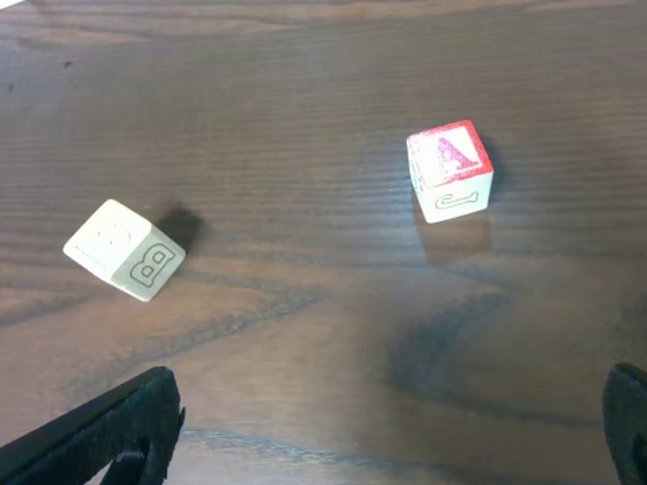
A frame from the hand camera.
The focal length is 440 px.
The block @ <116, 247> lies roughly 14.6 cm from the fingertips.
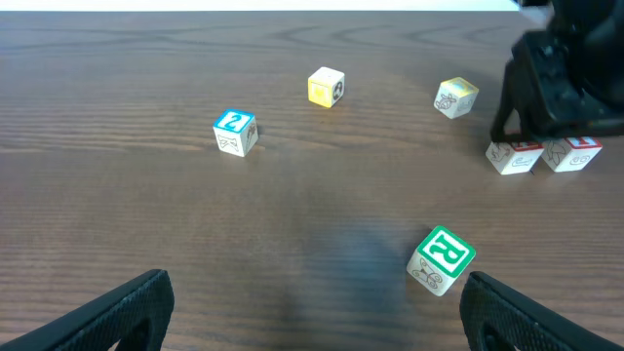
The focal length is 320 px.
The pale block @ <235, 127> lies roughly 21.8 cm from the fingertips.
